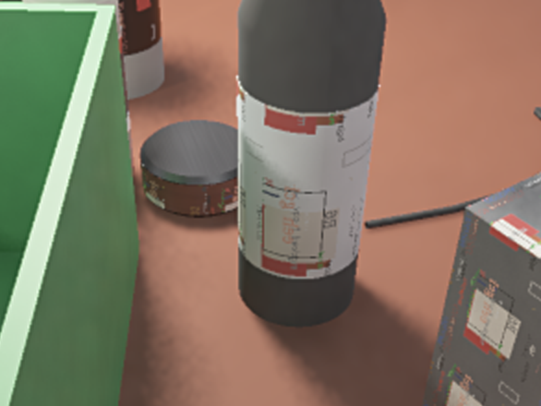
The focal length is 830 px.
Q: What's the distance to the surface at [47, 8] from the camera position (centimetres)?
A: roughly 47.0 cm
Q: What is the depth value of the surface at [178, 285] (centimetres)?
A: roughly 54.4 cm
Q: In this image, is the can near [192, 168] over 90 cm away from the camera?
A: no
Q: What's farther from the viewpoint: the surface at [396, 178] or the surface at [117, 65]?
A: the surface at [396, 178]
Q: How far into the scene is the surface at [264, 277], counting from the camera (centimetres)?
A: roughly 49.9 cm
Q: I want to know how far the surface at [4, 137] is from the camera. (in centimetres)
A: roughly 51.2 cm
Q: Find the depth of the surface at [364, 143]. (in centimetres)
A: roughly 45.5 cm
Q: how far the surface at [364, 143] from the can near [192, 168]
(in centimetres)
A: roughly 17.2 cm
